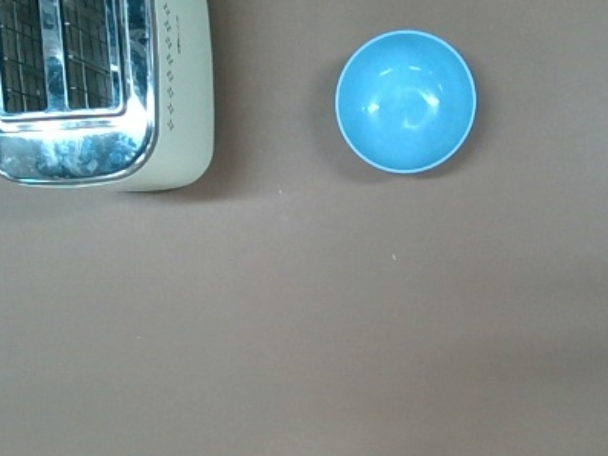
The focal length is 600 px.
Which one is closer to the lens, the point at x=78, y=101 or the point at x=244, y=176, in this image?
The point at x=78, y=101
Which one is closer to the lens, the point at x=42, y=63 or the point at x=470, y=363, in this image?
The point at x=42, y=63
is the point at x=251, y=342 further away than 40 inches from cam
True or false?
False
